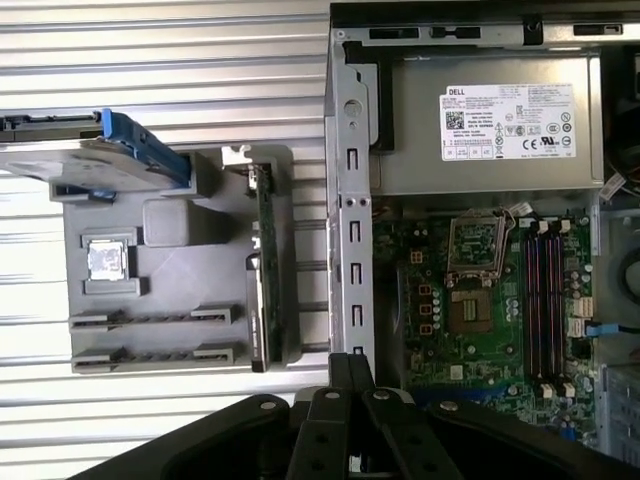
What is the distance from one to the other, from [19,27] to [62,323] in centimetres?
28.5

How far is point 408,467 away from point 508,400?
1.144 feet

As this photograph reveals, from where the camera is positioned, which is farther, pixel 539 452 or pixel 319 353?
pixel 319 353

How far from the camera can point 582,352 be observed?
0.36 metres

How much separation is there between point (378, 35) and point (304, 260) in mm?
215

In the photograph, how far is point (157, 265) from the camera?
1.206ft

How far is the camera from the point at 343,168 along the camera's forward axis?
208 millimetres

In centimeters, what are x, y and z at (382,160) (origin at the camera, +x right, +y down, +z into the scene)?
(3.5, -4.7, 22.3)

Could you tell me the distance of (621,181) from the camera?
0.34m

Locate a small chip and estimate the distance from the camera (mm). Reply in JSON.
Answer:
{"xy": [106, 259], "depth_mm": 356}

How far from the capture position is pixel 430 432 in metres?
0.09

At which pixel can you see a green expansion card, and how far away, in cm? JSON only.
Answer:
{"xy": [262, 270], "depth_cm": 29.8}

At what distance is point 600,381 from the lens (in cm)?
38.3

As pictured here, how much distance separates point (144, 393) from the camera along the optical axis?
1.241 ft

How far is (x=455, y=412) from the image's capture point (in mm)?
104

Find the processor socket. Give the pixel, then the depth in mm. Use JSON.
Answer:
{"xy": [471, 299], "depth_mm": 365}

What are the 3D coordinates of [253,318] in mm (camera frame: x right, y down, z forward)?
(-51, 56, 301)

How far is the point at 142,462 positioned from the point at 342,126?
0.17 m
